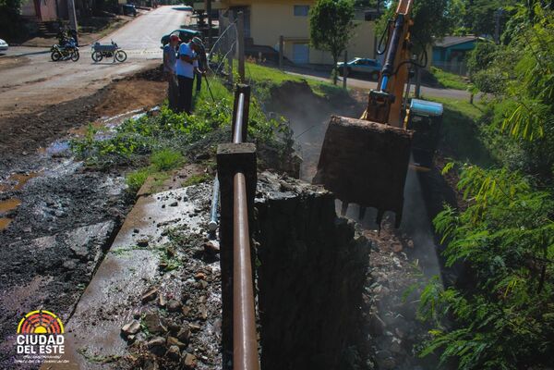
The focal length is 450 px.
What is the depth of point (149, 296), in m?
3.65
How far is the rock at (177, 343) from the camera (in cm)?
314.6
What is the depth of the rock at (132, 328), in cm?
330.5
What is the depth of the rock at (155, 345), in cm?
312.5
